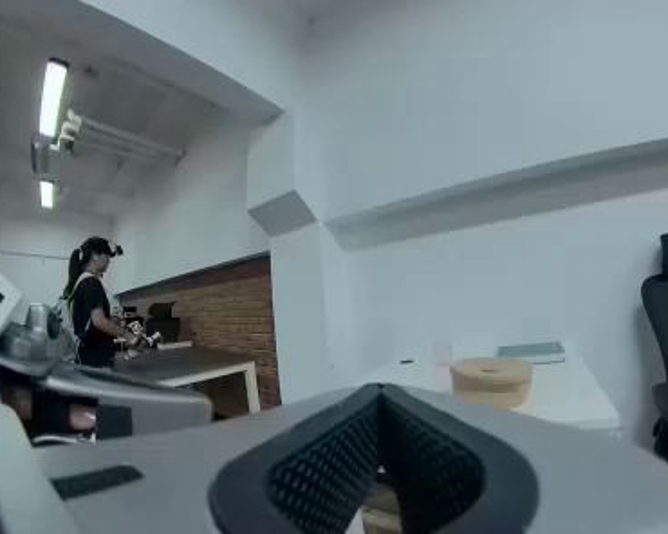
more distant: point (x=506, y=49) or point (x=329, y=83): point (x=329, y=83)
camera depth of point (x=461, y=300): 1.12 m
closer to camera (the box at pixel (x=491, y=379) vs point (x=284, y=370)): the box at pixel (x=491, y=379)
